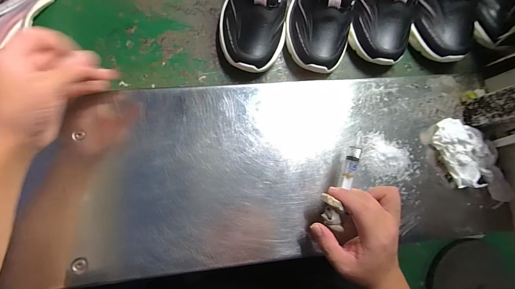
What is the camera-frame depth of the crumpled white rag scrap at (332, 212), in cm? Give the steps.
Edge pixels: (322, 193), (342, 231)
True size across the line of sight ≈ 5.0 cm
Apparent size = sqrt((342 - 322)^2 + (231 - 193)^2) = 43 px
Focal length ≈ 270 px
Depth = focal length * true size / apparent size = 270 * 5.0 / 43 = 31.4 cm
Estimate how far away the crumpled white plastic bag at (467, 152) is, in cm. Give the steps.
Edge pixels: (443, 119), (485, 185)
True size across the line of sight ≈ 11.1 cm
Apparent size = sqrt((485 - 443)^2 + (185 - 119)^2) = 78 px
Depth = focal length * true size / apparent size = 270 * 11.1 / 78 = 38.4 cm
